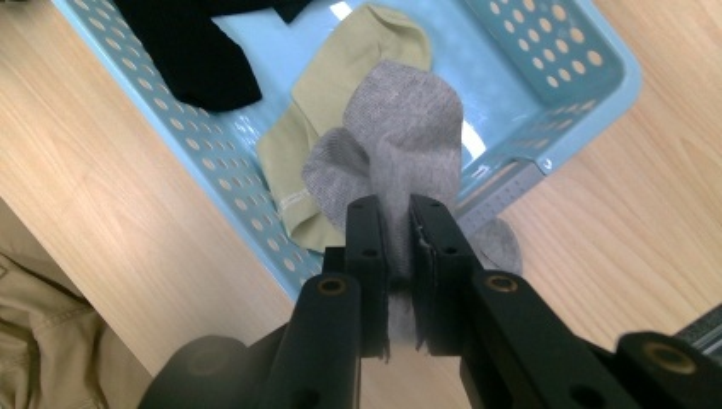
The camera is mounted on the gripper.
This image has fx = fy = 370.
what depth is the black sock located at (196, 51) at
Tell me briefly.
About 0.255 m from the camera.
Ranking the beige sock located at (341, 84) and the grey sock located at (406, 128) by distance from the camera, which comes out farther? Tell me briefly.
Looks like the beige sock.
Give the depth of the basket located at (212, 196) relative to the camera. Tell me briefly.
Looks like 0.202 m.
